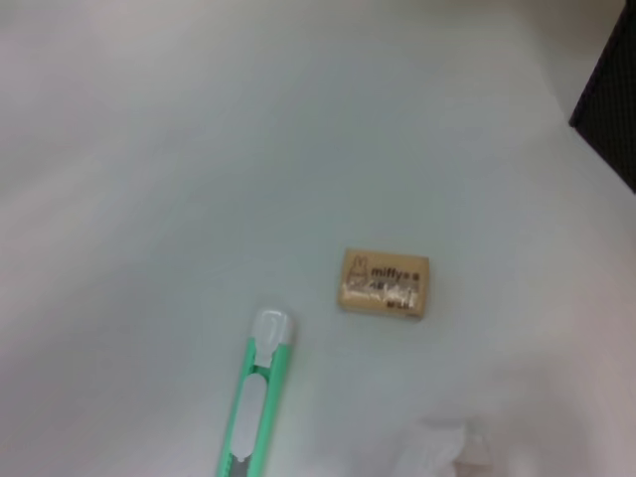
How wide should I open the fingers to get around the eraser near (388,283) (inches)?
1.2 inches

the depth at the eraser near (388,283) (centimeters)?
22.2 centimeters

